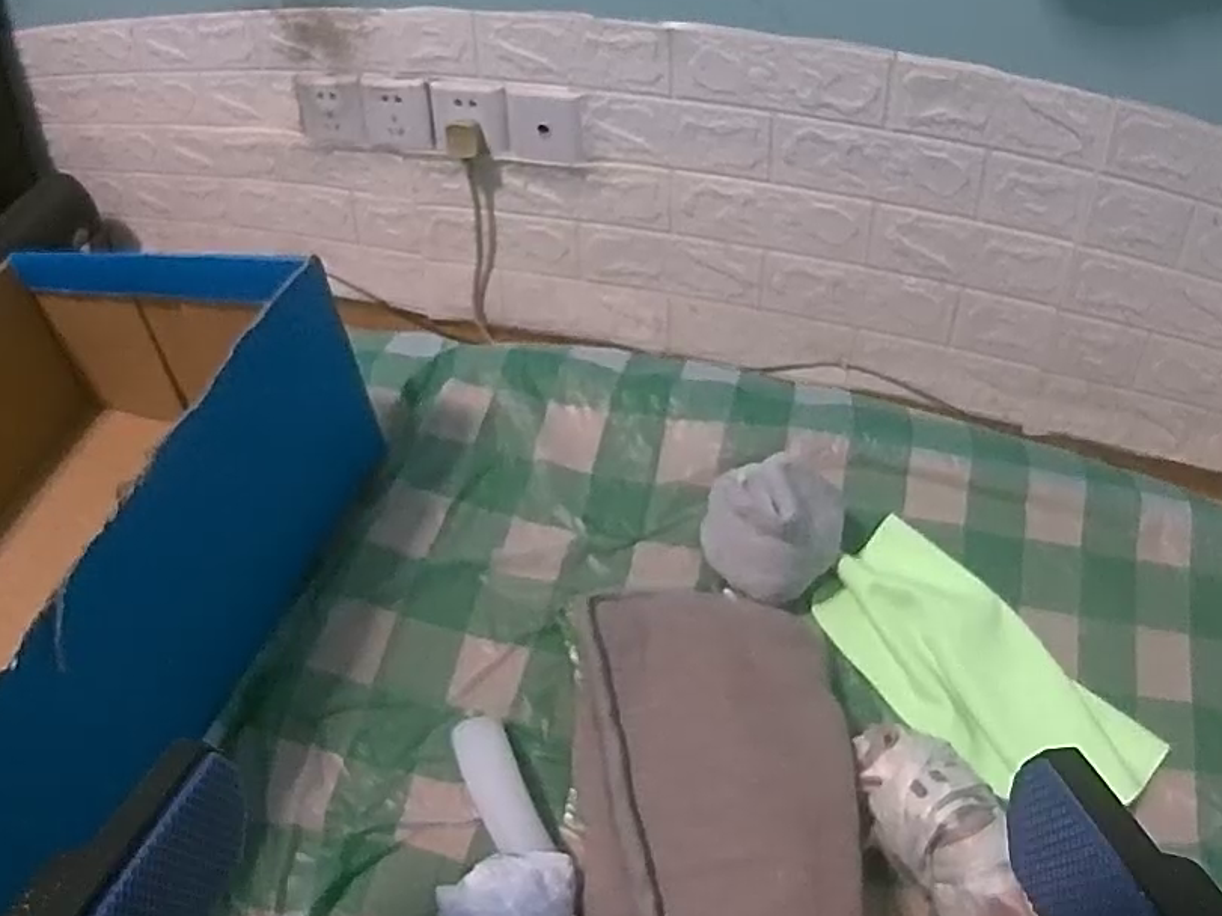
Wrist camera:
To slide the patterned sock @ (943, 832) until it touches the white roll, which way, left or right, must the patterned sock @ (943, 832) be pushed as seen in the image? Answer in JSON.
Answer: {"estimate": "left"}
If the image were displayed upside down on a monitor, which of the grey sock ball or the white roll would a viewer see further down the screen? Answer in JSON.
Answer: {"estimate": "the grey sock ball"}
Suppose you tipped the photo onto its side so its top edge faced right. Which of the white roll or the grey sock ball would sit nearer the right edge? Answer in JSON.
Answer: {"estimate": "the grey sock ball"}
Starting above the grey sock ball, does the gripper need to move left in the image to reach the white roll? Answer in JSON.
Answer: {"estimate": "yes"}
